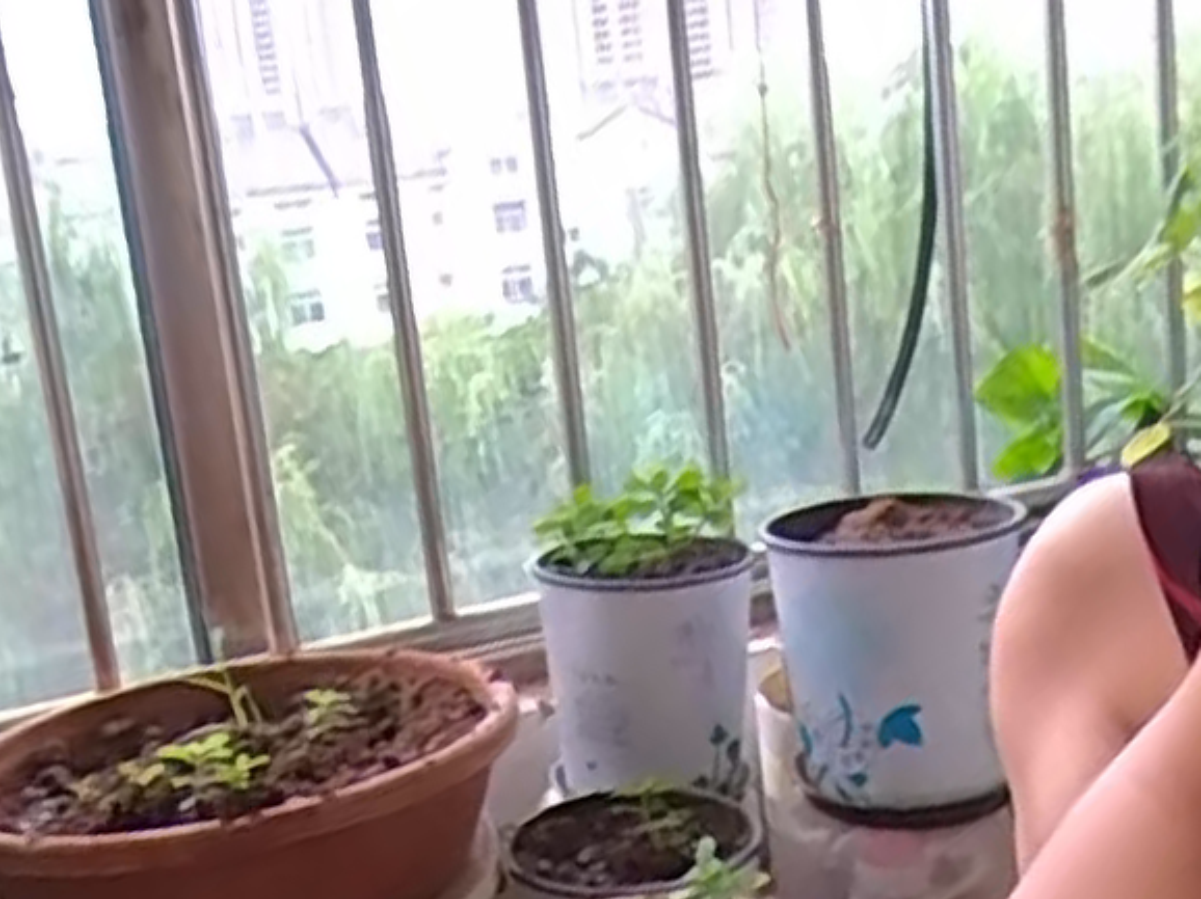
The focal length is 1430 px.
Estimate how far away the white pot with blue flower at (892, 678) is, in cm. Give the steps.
Edge pixels: (896, 491), (896, 825)
Actual size ≈ 21.5 cm
Apparent size = 825 - 491 = 334 px
Depth = focal length × actual size / apparent size = 1430 × 21.5 / 334 = 92.1 cm
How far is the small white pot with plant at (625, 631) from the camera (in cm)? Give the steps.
Edge pixels: (639, 469), (639, 788)
Actual size ≈ 22.5 cm
Apparent size = 788 - 469 = 319 px
Depth = focal length × actual size / apparent size = 1430 × 22.5 / 319 = 100.9 cm
